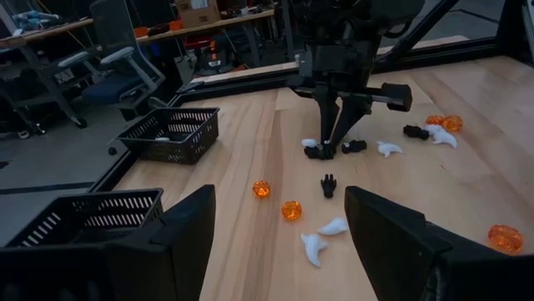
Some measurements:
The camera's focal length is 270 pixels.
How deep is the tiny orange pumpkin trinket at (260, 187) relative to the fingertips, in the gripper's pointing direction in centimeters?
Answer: 21.6 centimetres.
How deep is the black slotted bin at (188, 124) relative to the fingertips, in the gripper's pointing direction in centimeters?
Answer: 40.6 centimetres.
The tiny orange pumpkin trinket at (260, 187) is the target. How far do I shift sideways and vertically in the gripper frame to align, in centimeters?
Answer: Left: 2.1 centimetres and down: 10.6 centimetres.
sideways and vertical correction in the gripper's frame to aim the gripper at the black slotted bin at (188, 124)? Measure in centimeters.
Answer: Left: 16.6 centimetres and down: 7.1 centimetres.
